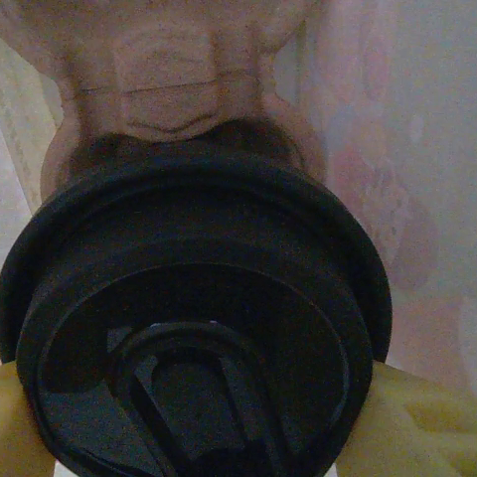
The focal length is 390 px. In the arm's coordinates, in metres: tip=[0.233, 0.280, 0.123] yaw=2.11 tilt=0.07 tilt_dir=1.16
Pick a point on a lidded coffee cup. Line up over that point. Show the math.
Lidded coffee cup: at (194, 298)
Where the gripper would land: (197, 378)
Error right in the image ≈ -0.001 m
Error up in the image ≈ 0.031 m
Image right, in the arm's axes = (cos(yaw), sin(yaw)) = (cos(2.11), sin(2.11)) = (-0.513, 0.858)
Image up, in the arm's axes = (-sin(yaw), cos(yaw)) = (-0.858, -0.513)
Move = error right × image right + error up × image up = -0.001 × (-0.513, 0.858) + 0.031 × (-0.858, -0.513) = (-0.026, -0.017) m
New position = tip + move = (0.233, 0.280) + (-0.026, -0.017) = (0.207, 0.263) m
Length of the move = √((-0.026)² + (-0.017)²) = 0.031 m
Lined up to begin with (within 0.02 m)? 0.031 ≥ 0.02, so no
